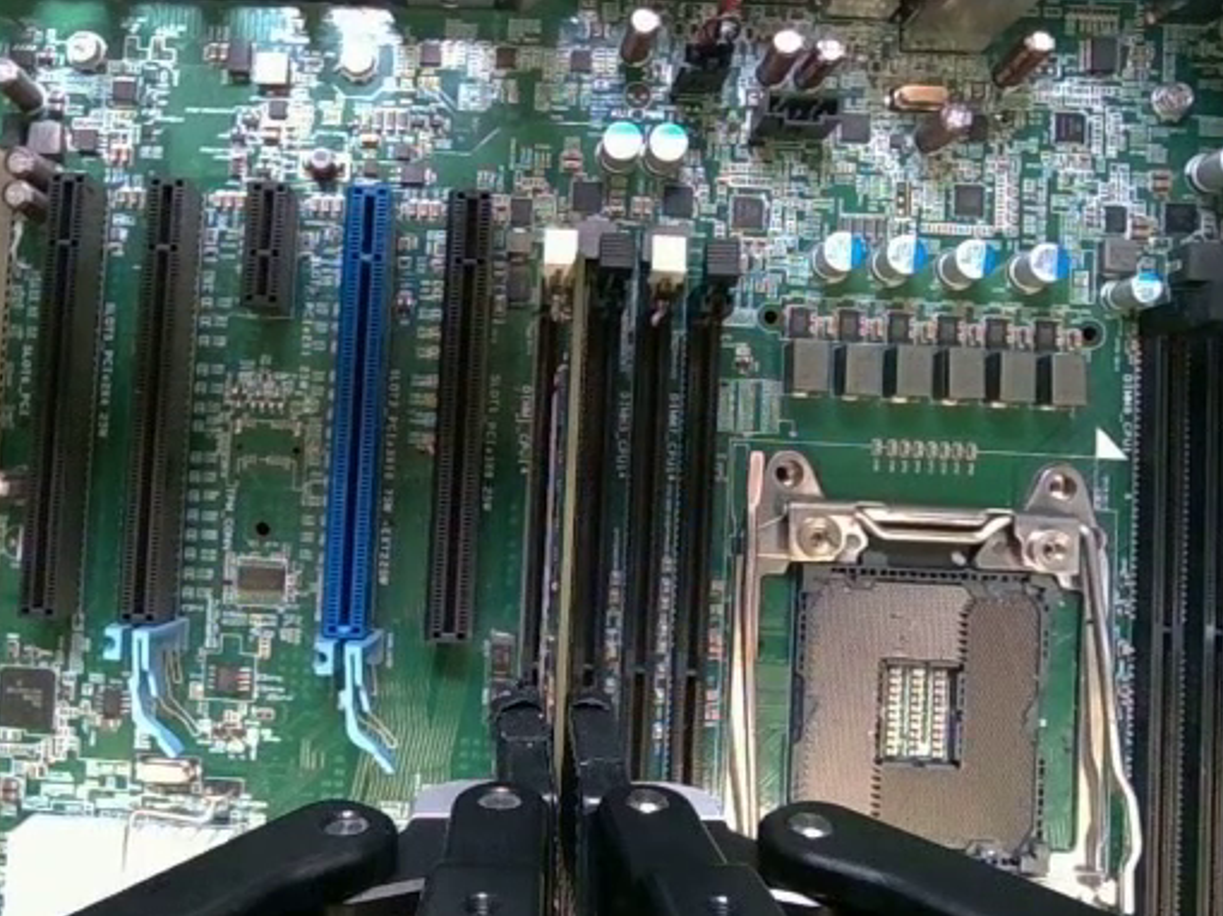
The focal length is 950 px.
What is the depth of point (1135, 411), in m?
0.192
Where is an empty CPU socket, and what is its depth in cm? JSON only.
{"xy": [922, 679], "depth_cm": 18.9}
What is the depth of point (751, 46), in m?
0.196
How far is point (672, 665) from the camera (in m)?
0.189
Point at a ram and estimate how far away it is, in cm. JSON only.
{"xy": [552, 475], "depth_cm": 19.2}
